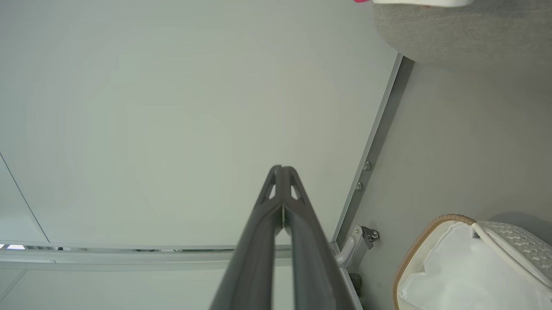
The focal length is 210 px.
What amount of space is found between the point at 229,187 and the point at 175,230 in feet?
0.979

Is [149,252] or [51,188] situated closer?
[51,188]

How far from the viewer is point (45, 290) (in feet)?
2.034

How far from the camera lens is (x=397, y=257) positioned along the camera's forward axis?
2.146ft

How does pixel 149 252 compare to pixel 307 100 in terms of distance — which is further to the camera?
pixel 149 252

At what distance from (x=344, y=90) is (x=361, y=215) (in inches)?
20.64

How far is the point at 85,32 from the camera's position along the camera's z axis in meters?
0.485

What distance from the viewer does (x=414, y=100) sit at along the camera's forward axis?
0.624 meters

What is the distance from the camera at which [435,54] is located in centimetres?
24.2

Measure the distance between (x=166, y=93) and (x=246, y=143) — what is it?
0.265 metres

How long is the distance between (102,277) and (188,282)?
295 mm

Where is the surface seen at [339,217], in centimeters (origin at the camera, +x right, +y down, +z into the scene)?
(26.6, 26.5, 88.5)

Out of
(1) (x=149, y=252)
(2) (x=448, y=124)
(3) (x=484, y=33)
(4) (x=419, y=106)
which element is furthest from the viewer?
(1) (x=149, y=252)

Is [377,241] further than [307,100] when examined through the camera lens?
Yes

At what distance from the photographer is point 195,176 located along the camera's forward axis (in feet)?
2.341

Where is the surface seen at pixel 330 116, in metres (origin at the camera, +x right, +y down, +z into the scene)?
(0.174, -0.120, 0.666)

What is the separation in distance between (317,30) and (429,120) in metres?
0.388

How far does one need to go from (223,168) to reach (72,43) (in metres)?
0.508

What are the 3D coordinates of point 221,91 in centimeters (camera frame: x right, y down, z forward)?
(-15.4, -18.0, 59.6)

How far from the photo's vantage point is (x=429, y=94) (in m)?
0.571

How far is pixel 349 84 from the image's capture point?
623 mm

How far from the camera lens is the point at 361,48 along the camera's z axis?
22.76 inches

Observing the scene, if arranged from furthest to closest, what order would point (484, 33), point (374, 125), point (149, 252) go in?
point (149, 252) → point (374, 125) → point (484, 33)
